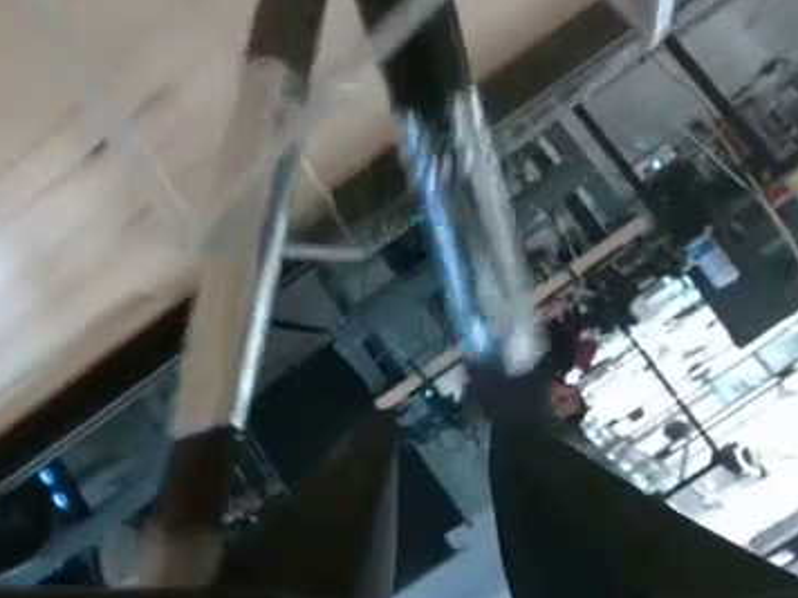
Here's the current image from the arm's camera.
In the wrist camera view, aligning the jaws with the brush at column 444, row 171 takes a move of 0 cm to the left and 4 cm up.
